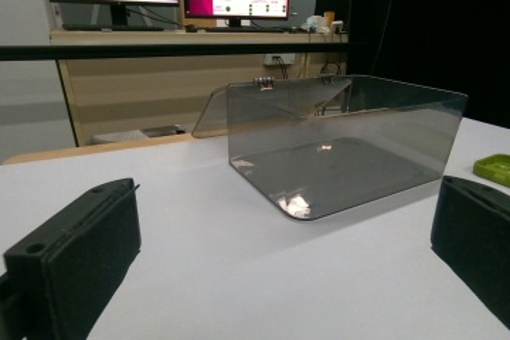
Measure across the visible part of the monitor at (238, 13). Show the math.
Real span ≈ 60.0 cm
Opposite edges: (184, 13), (288, 13)
Apparent span = 288 − 184 = 104 px
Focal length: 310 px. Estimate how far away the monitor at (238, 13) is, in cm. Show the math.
Depth = focal length × real span ÷ apparent span = 310 × 60.0 ÷ 104 = 178.8 cm
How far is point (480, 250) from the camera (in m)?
0.073
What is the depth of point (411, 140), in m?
0.304
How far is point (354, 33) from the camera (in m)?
1.422
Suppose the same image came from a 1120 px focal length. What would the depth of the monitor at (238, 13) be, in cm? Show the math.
Depth = focal length × real span ÷ apparent span = 1120 × 60.0 ÷ 104 = 646.2 cm
